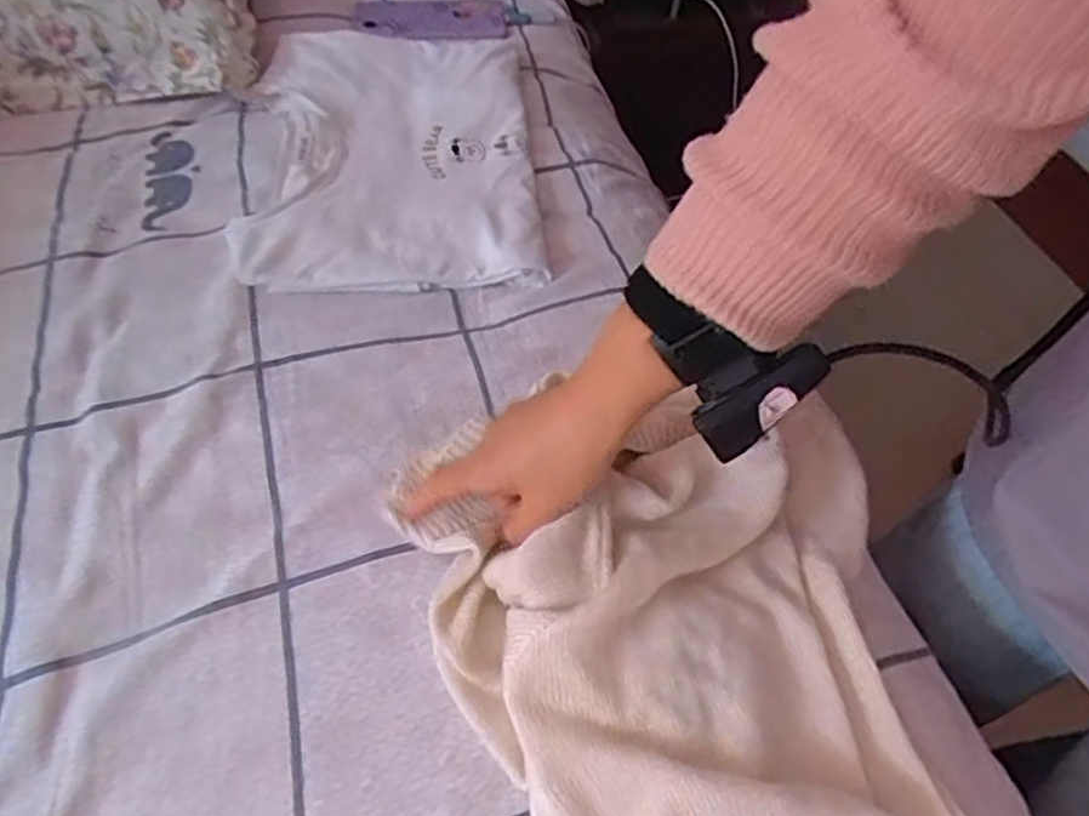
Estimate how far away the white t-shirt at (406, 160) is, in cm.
67.2
